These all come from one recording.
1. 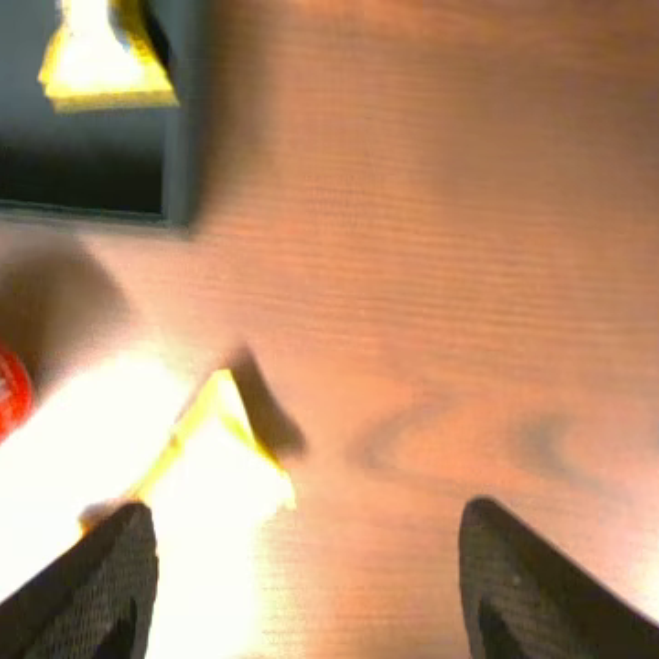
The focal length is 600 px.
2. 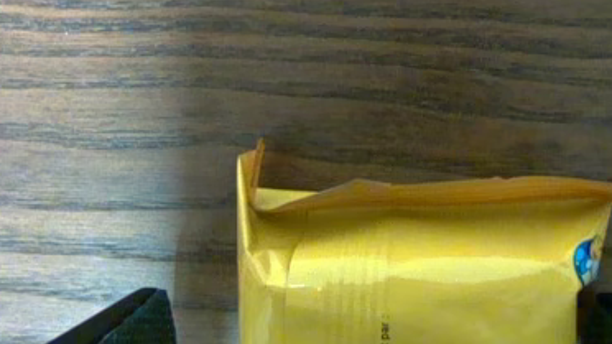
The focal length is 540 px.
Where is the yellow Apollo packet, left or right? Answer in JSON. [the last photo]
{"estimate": "right"}
